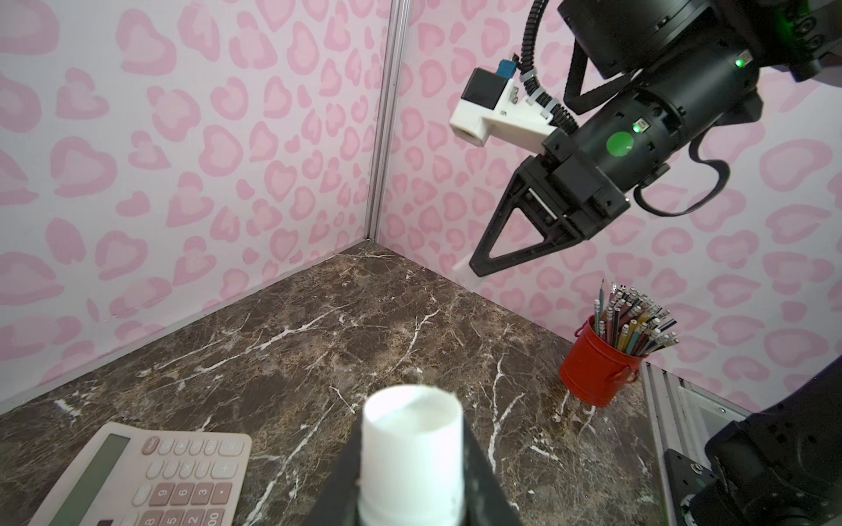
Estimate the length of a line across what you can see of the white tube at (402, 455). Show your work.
Real span ≈ 2.2 cm
Opposite edges: (361, 455), (462, 455)
Span in the image = 462 - 361 = 101 px
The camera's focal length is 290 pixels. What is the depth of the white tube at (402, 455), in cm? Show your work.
Distance from the camera = focal length · real span / span in the image = 290 · 2.2 / 101 = 6.3 cm
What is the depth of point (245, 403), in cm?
39.4
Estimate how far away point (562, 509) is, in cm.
36.2
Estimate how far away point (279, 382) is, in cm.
42.8
